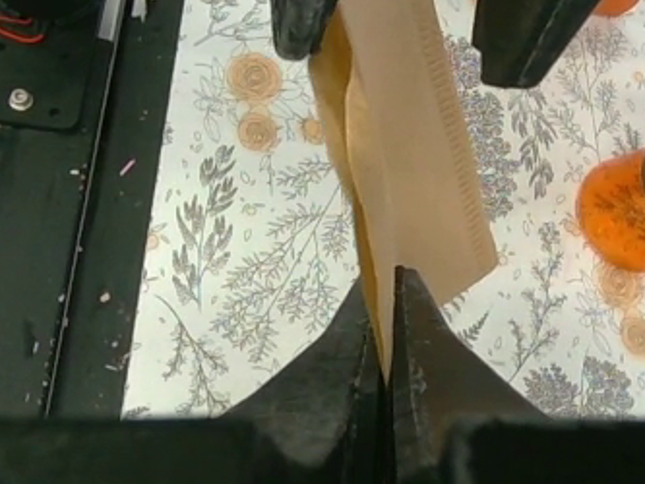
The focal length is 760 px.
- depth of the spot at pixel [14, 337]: 46.3 centimeters
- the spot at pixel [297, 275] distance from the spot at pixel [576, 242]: 20.9 centimeters
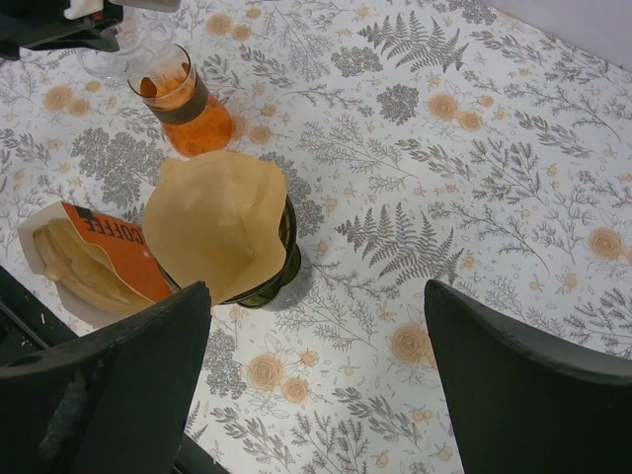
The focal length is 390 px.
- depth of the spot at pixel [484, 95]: 52.1 centimeters
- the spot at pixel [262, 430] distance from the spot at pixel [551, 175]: 46.9 centimeters
